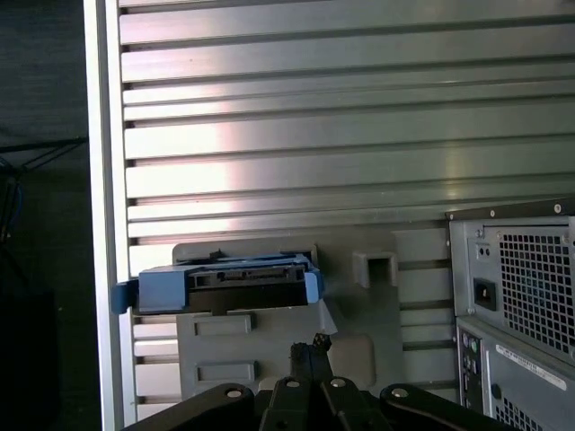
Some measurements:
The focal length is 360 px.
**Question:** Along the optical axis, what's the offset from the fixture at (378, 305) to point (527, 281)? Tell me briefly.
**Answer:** Roughly -3.7 inches.

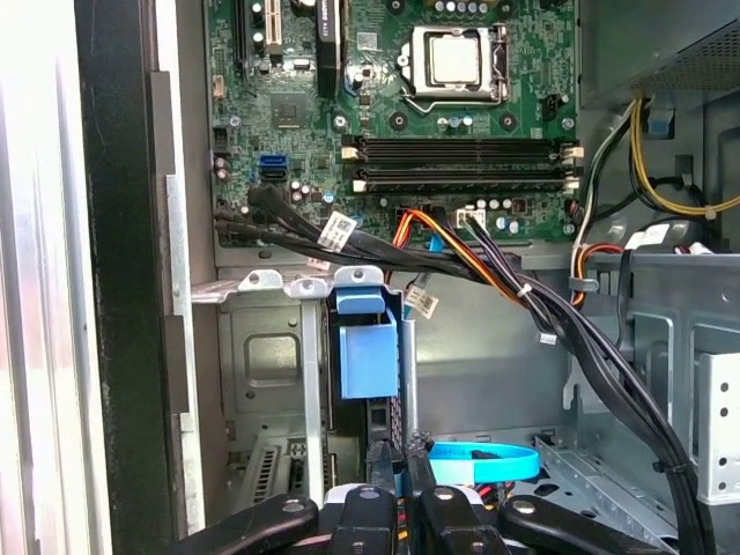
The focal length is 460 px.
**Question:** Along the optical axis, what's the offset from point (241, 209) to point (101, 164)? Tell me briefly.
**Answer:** Roughly -5.8 inches.

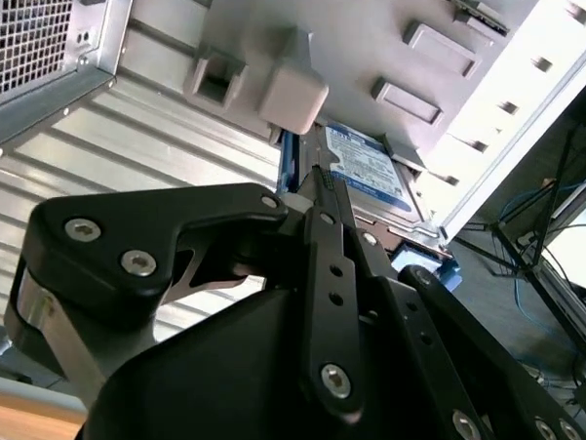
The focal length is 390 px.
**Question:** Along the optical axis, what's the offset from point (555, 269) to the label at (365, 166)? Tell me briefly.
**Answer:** Roughly -38.9 inches.

